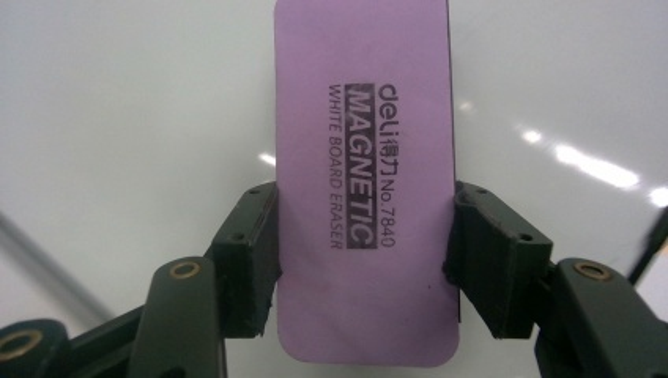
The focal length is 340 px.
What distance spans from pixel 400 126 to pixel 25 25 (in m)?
0.232

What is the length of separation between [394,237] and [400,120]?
0.107ft

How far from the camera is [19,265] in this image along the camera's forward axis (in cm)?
19.2

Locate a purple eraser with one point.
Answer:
(366, 181)

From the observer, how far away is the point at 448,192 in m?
0.095

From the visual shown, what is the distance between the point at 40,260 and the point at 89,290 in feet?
0.121

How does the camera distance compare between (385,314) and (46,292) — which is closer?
(385,314)

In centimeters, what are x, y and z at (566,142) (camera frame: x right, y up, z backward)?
(11.9, 2.4, -17.4)

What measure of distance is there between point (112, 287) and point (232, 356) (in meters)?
0.078

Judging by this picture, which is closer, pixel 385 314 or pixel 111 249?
pixel 385 314

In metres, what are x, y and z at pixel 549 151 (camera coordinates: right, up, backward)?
(0.111, 0.019, -0.175)

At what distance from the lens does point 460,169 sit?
0.178 metres

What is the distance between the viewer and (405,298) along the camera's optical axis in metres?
0.096

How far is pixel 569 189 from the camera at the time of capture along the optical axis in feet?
0.570

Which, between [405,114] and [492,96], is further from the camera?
[492,96]

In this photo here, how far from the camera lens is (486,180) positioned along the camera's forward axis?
177mm

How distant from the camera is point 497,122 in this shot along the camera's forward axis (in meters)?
0.177

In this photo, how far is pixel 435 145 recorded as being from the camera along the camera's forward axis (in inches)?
3.74
